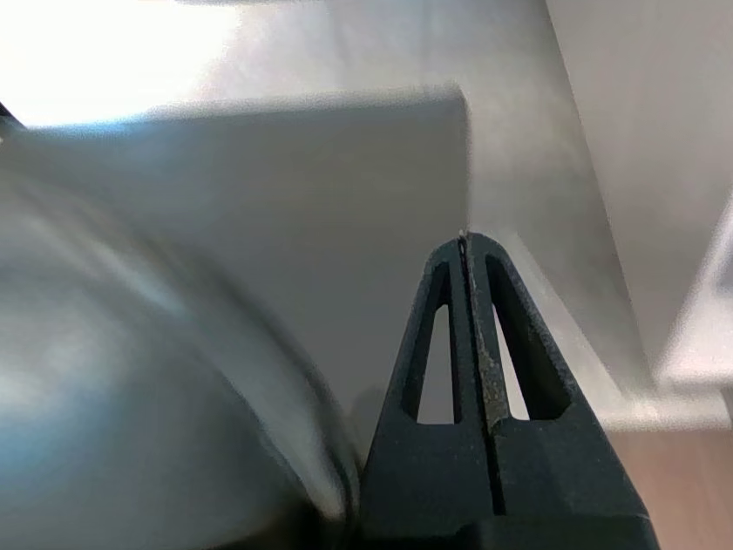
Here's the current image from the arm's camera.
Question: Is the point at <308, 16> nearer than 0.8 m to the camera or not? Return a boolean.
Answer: False

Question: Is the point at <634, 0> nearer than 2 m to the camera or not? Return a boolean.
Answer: True

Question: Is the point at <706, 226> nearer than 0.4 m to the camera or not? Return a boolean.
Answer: False

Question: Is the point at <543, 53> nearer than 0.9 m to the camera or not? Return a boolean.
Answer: False

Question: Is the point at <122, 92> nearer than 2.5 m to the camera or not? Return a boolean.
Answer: True

